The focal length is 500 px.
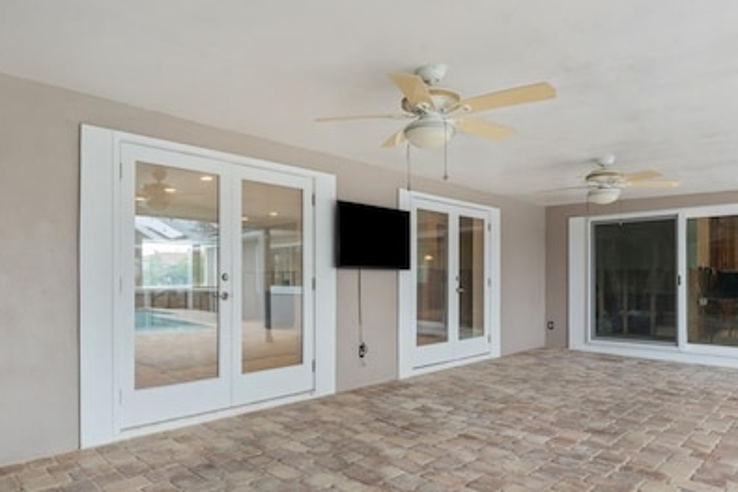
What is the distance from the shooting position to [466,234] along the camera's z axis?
7.10 m

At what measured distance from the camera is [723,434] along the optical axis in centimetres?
406

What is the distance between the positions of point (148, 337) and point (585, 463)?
123 inches

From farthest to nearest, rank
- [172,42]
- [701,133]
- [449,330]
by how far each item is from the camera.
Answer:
[449,330] → [701,133] → [172,42]

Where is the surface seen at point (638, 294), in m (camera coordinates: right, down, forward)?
(4.02, 0.78, 8.16)

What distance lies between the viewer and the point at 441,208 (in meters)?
6.61

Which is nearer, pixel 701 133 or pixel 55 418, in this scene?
pixel 55 418

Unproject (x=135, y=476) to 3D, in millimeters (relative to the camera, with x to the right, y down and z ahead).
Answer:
(-1399, 1377, 2726)

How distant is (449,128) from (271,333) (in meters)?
2.45

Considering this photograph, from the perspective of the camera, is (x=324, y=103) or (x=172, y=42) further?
(x=324, y=103)

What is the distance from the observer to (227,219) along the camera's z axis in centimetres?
410

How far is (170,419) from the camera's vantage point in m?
3.60

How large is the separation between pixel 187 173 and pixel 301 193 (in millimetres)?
1224

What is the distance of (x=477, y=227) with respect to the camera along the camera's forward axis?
7.32m

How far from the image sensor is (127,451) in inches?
122

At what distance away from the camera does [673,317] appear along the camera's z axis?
7.74 metres

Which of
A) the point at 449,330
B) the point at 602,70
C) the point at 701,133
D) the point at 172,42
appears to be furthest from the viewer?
the point at 449,330

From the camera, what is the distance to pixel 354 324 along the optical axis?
5.21m

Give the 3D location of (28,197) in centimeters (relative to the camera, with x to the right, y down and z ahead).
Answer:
(-218, -31, 294)

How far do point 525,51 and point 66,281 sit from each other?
3.13m

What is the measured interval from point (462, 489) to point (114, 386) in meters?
2.40

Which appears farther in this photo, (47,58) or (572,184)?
(572,184)

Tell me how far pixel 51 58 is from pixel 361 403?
364cm
